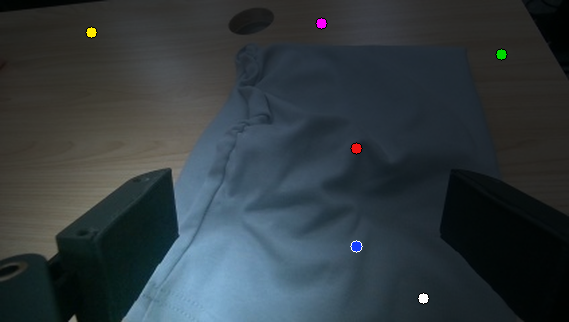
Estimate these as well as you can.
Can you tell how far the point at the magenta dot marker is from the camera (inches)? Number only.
11.2
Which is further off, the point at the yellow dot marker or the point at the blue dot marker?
point at the yellow dot marker
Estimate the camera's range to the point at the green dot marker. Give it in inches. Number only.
8.8
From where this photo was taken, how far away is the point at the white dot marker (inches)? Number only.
5.1
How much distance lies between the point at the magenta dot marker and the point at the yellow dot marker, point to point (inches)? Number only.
11.3
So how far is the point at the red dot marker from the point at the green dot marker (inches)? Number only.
6.4
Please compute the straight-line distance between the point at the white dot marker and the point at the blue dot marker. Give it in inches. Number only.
1.4
